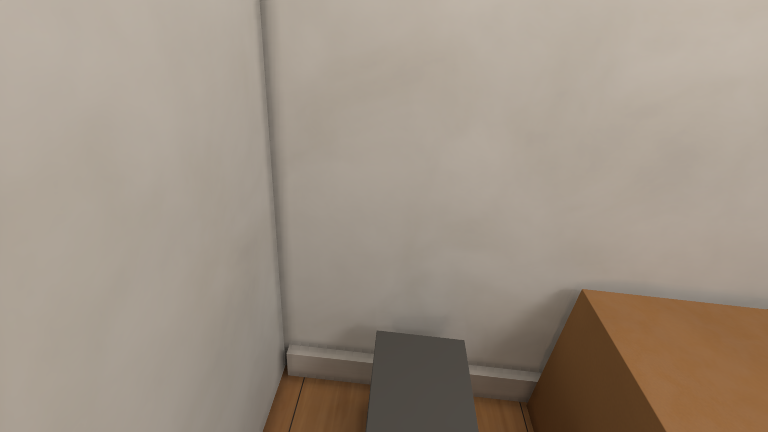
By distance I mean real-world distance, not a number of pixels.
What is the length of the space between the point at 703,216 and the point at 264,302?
1.188m

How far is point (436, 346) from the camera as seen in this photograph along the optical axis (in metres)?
1.055

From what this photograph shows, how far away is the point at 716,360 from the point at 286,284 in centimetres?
112.8

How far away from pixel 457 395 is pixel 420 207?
487 millimetres

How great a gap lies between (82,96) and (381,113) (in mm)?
599

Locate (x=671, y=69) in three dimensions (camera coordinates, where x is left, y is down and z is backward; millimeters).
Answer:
(-614, -313, -788)

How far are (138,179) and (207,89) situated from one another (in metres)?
0.215

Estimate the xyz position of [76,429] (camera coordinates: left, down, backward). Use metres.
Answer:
(0.339, 0.235, -0.407)

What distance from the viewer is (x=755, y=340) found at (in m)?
0.922

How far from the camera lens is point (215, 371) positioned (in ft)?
2.479

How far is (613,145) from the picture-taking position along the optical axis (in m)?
0.878

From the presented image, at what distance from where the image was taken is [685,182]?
2.996 ft

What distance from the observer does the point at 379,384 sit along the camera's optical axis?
0.936 m

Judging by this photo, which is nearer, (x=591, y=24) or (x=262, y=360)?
(x=591, y=24)

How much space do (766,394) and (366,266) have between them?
953mm

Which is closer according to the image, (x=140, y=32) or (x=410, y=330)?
(x=140, y=32)

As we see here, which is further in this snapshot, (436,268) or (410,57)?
(436,268)

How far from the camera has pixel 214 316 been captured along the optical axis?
723mm

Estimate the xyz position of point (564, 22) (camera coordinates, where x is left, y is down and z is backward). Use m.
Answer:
(-0.370, -0.397, -0.757)

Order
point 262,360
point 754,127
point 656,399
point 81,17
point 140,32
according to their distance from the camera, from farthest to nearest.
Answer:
point 262,360 → point 754,127 → point 656,399 → point 140,32 → point 81,17

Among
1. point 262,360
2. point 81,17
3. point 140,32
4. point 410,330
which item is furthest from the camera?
point 410,330

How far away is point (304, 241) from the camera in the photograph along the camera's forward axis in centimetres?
107.8

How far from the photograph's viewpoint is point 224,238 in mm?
729
